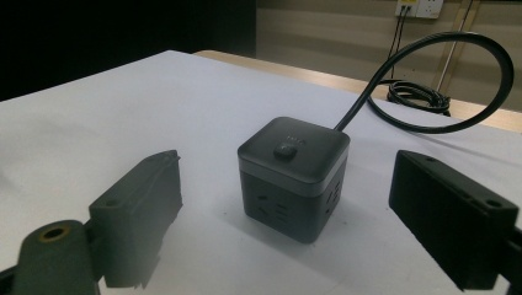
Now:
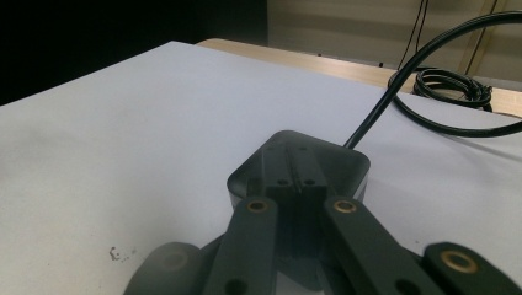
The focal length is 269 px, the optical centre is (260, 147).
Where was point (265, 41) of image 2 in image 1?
[254, 55]
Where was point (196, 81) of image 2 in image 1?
[195, 85]
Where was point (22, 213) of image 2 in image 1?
[41, 189]
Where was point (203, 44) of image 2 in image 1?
[200, 54]
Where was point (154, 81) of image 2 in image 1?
[155, 84]
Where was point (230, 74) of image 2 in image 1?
[227, 80]
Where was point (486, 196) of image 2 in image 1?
hidden
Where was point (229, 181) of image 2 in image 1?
[239, 149]
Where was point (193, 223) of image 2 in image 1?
[201, 196]
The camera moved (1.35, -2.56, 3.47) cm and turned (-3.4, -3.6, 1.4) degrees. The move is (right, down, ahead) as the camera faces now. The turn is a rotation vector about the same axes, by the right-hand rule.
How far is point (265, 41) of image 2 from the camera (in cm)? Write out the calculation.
Match in image 1: (254, 55)
Lens distortion: small
With the camera's turn undone = (254, 55) rotated by (3.4, 3.6, -1.4) degrees = (268, 37)
Disparity in y = 37 - 41 = -4 px, too small to triangulate
Estimated depth ~ 140.3 cm
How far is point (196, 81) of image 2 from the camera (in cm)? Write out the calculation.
Match in image 1: (195, 85)
Lens distortion: small
With the camera's turn undone = (195, 85) rotated by (3.4, 3.6, -1.4) degrees = (210, 70)
Disparity in x = 210 - 196 = 14 px
Pixels from centre = 210 - 260 = -50 px
Depth = (focal length * move right - pixels from centre * move ahead) / disparity = (269 * 1.35 - (-50) * 3.47) / 14 = (363.15 - (-173.5)) / 14 = 536.65 / 14 = 38.3 cm
